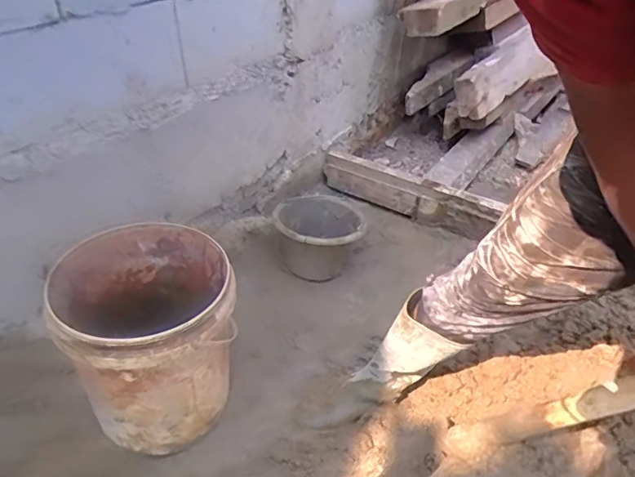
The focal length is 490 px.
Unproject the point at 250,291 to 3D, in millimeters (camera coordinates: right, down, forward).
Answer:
(-177, 138, 1282)

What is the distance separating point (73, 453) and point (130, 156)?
612 mm

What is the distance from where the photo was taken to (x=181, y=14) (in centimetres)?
112.9

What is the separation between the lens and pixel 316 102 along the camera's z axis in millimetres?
1546

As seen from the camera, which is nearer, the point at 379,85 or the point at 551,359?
the point at 551,359

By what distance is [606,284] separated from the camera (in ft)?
2.005

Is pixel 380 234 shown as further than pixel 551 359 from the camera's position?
Yes

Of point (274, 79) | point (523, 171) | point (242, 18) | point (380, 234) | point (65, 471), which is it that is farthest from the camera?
point (523, 171)

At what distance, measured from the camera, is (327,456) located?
0.951 meters

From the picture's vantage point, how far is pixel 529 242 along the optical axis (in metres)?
0.631

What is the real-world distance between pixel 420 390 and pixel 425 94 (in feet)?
3.754

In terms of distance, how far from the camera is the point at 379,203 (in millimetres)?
1593

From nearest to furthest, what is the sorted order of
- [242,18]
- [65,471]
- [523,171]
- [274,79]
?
1. [65,471]
2. [242,18]
3. [274,79]
4. [523,171]

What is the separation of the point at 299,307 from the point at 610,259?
32.19 inches

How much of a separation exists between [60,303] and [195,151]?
0.495 m

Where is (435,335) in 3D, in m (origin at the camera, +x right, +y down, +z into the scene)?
(0.201, 0.165, 0.834)

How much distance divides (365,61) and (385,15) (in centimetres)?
18.5

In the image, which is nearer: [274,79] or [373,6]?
[274,79]

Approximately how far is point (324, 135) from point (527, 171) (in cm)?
77.4

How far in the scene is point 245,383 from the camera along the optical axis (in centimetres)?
105.6

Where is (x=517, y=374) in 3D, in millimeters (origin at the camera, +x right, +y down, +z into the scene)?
(382, 260, 935)

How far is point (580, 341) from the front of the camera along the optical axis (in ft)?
3.190

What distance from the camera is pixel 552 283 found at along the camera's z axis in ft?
2.082
